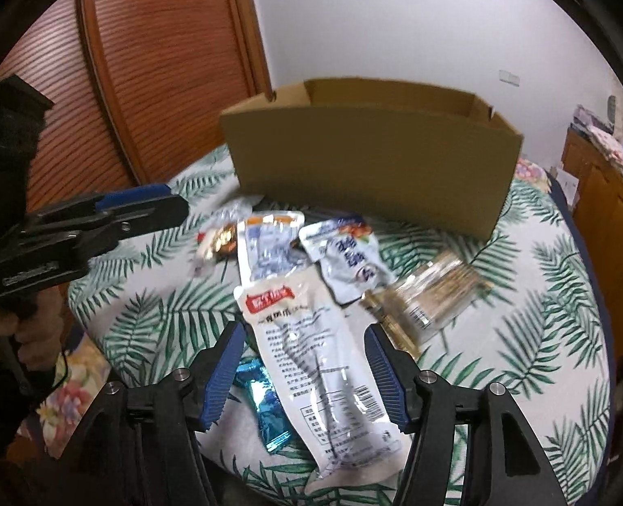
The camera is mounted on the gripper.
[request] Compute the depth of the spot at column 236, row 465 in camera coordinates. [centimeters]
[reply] 11.0 centimeters or so.
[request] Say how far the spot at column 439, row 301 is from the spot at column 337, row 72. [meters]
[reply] Looks like 2.080 meters.
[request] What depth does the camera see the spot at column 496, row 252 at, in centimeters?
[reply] The spot at column 496, row 252 sits about 21.1 centimeters away.
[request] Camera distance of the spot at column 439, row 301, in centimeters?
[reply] Maybe 16.1 centimeters.
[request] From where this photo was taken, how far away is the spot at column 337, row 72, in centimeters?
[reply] About 161.7 centimeters from the camera.
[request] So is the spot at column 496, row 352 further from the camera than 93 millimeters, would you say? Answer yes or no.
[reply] yes
